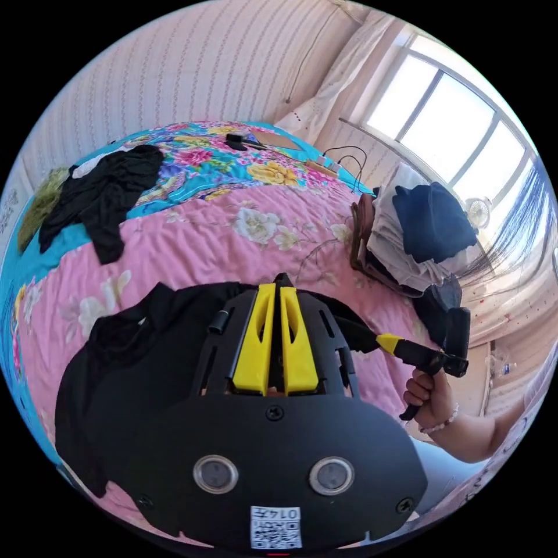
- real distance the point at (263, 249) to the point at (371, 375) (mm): 353
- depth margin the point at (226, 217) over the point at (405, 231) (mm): 76
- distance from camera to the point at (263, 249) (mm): 344
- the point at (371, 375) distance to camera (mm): 280
